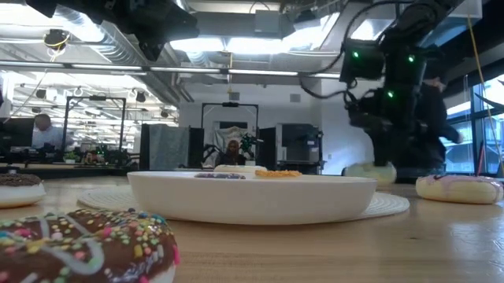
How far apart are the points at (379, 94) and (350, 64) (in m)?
0.079
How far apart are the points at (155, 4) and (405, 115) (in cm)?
40.1
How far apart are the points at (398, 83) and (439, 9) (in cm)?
12.7
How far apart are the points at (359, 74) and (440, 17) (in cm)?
14.0
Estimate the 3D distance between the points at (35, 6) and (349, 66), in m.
0.458
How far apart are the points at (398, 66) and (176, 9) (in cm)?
34.9
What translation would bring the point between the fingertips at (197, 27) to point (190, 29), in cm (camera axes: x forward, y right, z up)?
0.8, -1.0, 0.2
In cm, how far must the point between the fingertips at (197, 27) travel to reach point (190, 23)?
1.5
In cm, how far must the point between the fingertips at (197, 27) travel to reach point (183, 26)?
2.0
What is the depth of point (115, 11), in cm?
31.5
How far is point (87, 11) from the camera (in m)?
0.331
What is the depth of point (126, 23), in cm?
34.3
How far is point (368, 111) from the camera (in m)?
0.458
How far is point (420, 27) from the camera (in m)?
0.401
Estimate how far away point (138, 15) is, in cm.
30.2
